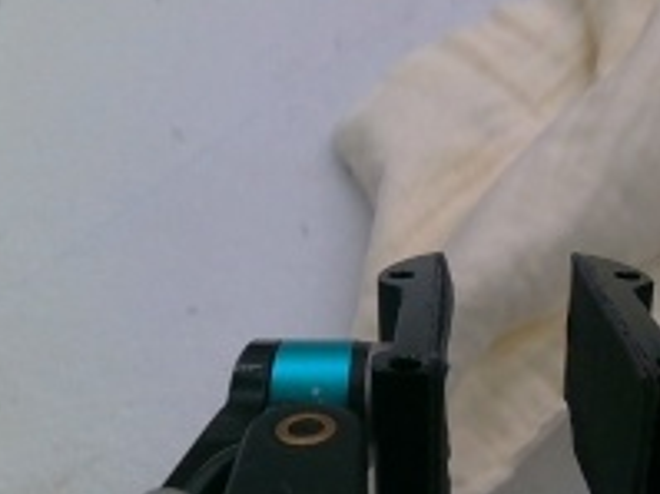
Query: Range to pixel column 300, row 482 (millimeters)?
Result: 66
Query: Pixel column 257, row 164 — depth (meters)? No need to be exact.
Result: 0.23
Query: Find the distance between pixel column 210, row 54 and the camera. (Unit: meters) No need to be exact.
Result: 0.26
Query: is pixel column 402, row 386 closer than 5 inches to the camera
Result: Yep
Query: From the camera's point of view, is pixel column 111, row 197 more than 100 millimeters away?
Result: Yep
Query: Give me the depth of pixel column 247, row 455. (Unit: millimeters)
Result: 70
